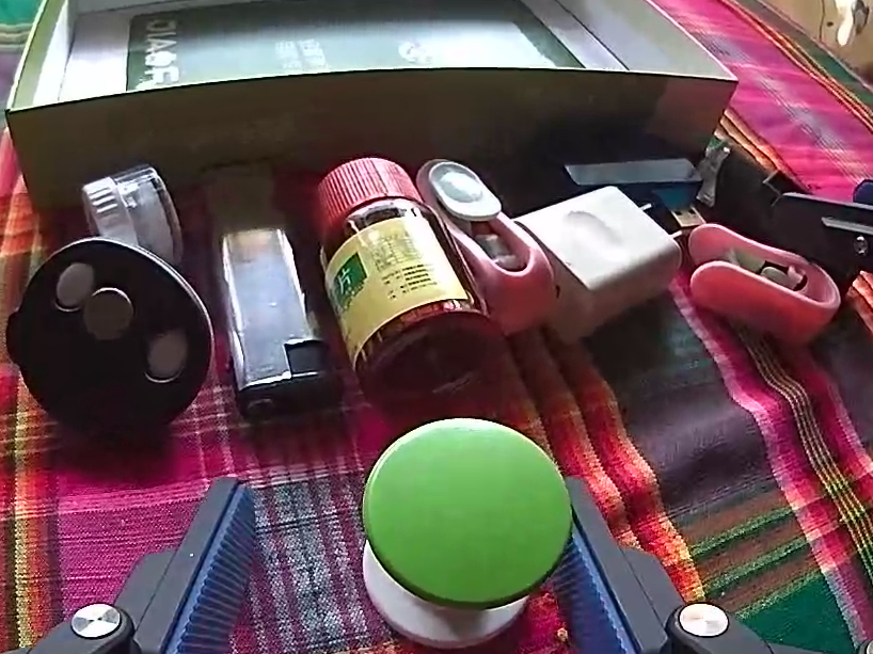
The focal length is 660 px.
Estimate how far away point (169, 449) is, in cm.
13.4
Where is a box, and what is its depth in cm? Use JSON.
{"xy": [320, 43], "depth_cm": 24.9}
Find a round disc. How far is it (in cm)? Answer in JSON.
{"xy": [469, 510], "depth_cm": 10.0}
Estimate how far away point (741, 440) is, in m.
0.149
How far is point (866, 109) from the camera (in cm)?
30.9
